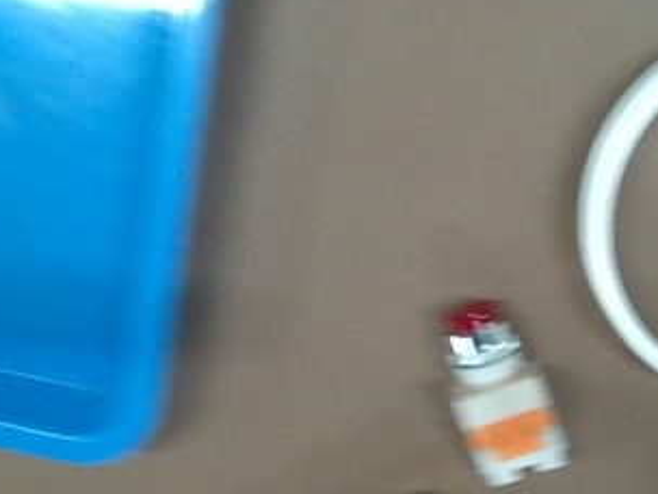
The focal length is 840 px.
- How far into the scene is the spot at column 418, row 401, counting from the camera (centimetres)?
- 38.8cm, roughly.
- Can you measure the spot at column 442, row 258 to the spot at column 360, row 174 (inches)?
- ~2.1in
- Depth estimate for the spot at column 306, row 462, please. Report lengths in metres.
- About 0.401m from the camera.
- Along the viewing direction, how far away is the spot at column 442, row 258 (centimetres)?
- Approximately 37.4cm.
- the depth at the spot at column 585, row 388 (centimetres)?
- Close to 37.7cm.
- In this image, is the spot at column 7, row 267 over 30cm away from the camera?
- Yes
